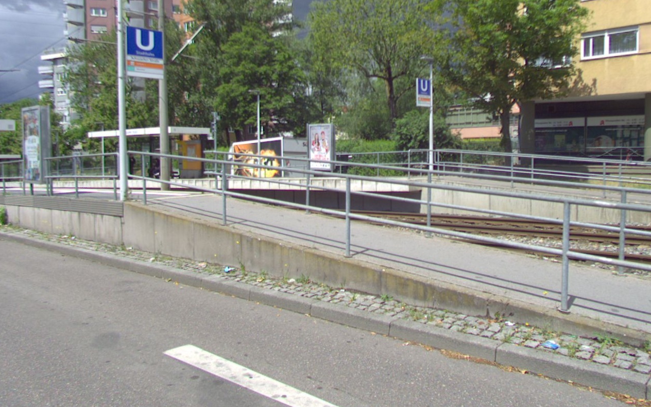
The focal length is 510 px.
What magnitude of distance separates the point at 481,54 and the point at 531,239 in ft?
45.2

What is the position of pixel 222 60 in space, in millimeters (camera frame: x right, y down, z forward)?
(-10889, -14644, 53586)

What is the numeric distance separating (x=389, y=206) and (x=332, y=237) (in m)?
10.5

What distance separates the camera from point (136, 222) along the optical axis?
9096 millimetres

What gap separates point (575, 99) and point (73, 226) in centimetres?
2444

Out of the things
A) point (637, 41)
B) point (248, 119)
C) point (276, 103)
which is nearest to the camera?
point (637, 41)

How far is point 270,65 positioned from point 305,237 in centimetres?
4496

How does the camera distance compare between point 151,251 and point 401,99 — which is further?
point 401,99

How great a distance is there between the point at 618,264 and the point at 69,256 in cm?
917

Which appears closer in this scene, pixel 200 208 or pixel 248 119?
pixel 200 208

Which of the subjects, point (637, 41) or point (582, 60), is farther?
point (582, 60)

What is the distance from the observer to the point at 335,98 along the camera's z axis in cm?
6303

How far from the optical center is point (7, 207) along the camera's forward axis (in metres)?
14.3

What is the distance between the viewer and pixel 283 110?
163ft

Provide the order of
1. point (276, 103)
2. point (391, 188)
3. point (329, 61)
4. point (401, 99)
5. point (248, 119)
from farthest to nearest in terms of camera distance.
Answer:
point (248, 119)
point (276, 103)
point (401, 99)
point (329, 61)
point (391, 188)

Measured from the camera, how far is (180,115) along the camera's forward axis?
57726 millimetres

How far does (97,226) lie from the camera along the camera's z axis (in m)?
10.3

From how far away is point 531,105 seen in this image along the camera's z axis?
26661mm

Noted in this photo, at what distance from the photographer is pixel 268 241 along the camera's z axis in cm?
664

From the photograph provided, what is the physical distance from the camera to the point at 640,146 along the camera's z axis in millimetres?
26226

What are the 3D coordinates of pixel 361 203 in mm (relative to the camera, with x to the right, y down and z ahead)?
(1271, -1, 17955)

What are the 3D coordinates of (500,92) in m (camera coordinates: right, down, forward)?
(7.98, -4.93, 22.92)

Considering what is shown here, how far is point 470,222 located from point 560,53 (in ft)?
39.5
